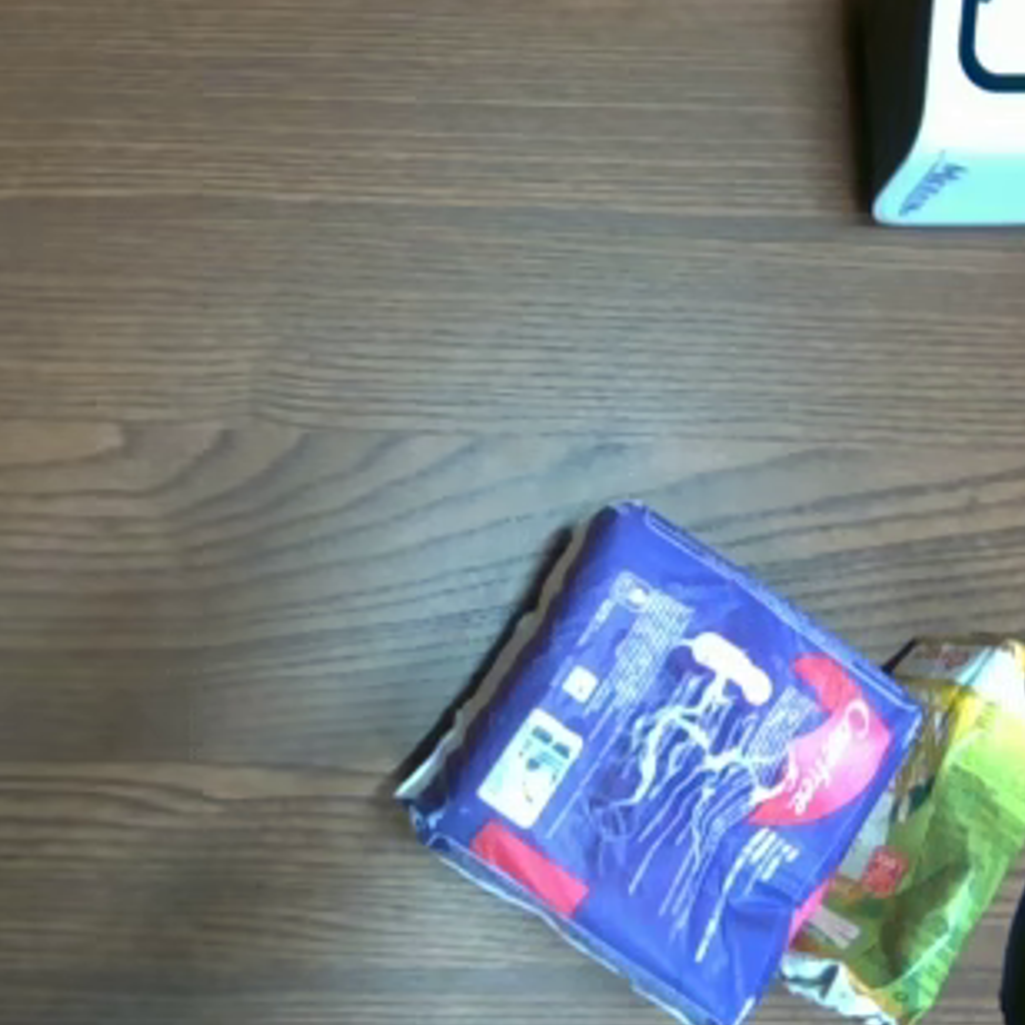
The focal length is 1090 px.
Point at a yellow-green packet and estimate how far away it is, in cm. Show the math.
Pixel: (870, 956)
Endpoints: (852, 1017), (1009, 639)
Apparent span = √((1009 - 852)² + (1017 - 639)²) = 409 px
Physical span ≈ 13.4 cm
Depth = focal length × physical span / apparent span = 1090 × 13.4 / 409 = 35.7 cm
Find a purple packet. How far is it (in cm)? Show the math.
Pixel: (650, 783)
Endpoints: (557, 927), (777, 601)
Apparent span = √((777 - 557)² + (927 - 601)²) = 393 px
Physical span ≈ 12.4 cm
Depth = focal length × physical span / apparent span = 1090 × 12.4 / 393 = 34.4 cm
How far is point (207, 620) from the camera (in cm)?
39.6
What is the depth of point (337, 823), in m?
0.390
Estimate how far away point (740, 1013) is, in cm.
33.5
